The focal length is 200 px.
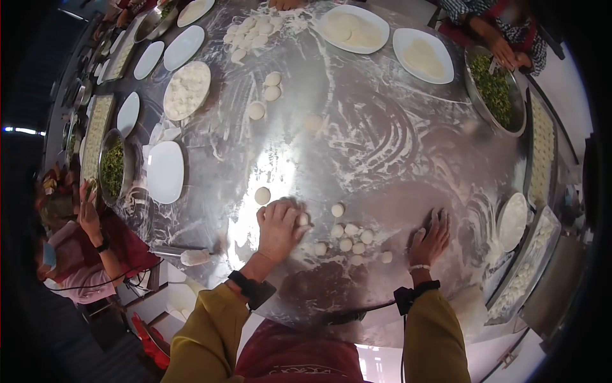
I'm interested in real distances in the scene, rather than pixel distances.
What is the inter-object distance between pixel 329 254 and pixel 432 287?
0.25 m

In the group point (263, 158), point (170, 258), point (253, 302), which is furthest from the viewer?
point (170, 258)

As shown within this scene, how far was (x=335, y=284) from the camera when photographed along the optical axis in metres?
0.43

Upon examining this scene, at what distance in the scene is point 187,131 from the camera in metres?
0.48

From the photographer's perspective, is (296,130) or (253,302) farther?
(296,130)

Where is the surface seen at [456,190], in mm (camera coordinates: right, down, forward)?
(394, 18, 380)

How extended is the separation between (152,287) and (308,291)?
102.8cm

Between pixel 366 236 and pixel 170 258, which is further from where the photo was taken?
pixel 170 258

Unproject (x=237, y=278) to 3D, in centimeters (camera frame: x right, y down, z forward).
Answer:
(-12.2, 18.1, 33.1)

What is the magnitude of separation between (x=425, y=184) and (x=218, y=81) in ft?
1.95

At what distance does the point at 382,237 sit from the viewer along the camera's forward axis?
411 millimetres

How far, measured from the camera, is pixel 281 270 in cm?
45.1

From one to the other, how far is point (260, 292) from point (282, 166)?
0.909 feet

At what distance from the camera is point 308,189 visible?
43.3 cm

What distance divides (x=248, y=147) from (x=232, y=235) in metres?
0.22

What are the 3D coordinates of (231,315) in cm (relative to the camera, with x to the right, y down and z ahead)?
(-12.0, 22.6, 26.5)

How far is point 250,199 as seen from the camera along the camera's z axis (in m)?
0.45

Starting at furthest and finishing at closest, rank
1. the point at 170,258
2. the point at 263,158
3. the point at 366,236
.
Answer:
the point at 170,258 → the point at 263,158 → the point at 366,236

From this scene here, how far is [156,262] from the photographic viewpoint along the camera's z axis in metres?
0.78

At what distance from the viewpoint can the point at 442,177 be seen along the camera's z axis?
1.262ft

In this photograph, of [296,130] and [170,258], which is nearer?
[296,130]

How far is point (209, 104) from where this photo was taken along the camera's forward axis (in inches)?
18.09

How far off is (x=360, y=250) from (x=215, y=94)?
0.54 meters
